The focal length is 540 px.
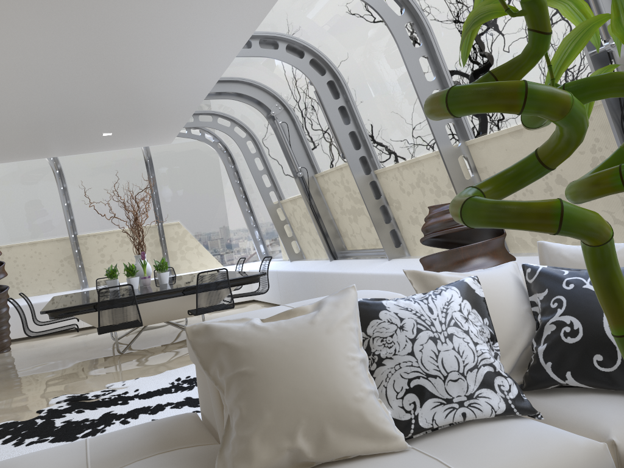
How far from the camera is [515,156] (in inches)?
164

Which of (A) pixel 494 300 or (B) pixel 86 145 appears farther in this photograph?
(B) pixel 86 145

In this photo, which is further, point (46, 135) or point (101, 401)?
point (46, 135)

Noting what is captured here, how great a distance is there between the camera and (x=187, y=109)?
6769 millimetres

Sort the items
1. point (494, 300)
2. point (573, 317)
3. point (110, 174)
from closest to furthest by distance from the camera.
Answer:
point (573, 317)
point (494, 300)
point (110, 174)

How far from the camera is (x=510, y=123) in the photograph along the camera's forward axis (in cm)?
416

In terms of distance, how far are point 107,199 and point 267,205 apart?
128 inches

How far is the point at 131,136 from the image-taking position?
7.77m

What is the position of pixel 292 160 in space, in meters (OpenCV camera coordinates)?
(-0.26, -0.98, 7.18)

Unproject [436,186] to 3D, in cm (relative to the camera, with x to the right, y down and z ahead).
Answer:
(119, -45, 516)

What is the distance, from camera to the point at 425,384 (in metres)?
1.72

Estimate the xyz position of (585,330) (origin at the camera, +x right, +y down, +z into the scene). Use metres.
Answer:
(0.94, 0.33, 1.85)

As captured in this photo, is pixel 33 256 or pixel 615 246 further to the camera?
pixel 33 256

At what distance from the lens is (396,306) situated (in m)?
1.90

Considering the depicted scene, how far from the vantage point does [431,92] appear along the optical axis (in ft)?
14.8

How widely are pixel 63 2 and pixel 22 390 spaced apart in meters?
3.87

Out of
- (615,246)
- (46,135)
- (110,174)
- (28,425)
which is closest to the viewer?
(615,246)

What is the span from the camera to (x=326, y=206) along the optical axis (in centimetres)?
738

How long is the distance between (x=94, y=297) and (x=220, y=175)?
4.15 metres

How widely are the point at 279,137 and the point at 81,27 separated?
3.52 m

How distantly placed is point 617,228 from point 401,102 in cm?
229

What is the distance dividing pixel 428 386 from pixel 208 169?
888 cm

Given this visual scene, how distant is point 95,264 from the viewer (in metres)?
10.1
